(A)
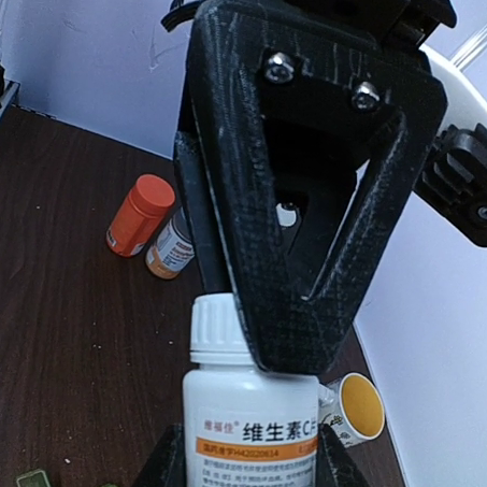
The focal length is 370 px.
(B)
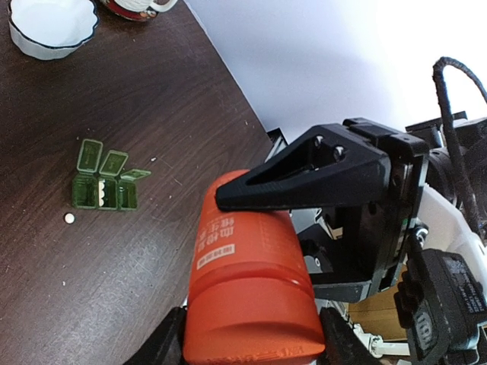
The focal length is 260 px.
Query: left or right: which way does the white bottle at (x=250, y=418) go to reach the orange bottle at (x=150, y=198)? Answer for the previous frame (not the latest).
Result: left
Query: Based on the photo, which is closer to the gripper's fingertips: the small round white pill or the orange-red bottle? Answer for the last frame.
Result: orange-red bottle
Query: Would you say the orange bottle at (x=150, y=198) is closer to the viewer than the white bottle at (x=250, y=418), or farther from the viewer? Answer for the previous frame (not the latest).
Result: farther
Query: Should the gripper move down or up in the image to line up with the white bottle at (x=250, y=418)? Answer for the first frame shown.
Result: up
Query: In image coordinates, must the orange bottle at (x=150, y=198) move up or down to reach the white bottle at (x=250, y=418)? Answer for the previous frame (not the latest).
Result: down
